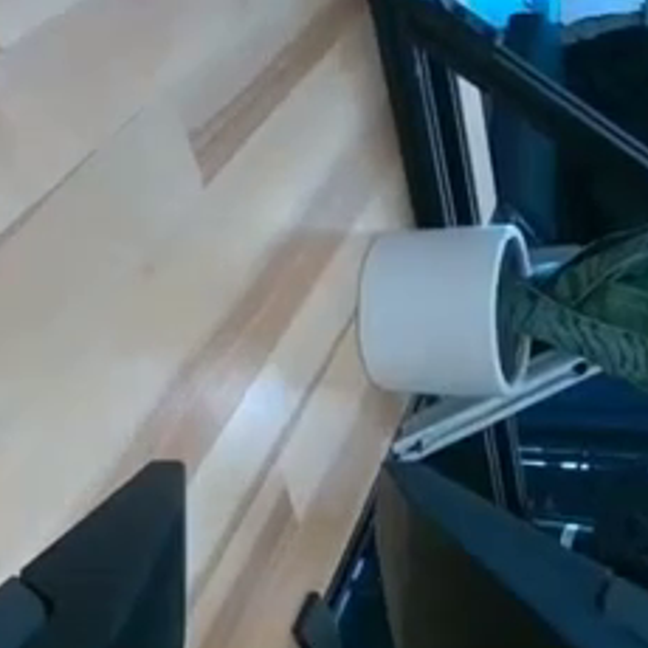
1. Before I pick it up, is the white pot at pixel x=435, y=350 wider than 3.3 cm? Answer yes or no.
Yes.
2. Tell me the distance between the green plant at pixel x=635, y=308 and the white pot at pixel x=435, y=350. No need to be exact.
10 cm.
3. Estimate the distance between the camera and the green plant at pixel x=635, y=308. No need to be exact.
45 cm.
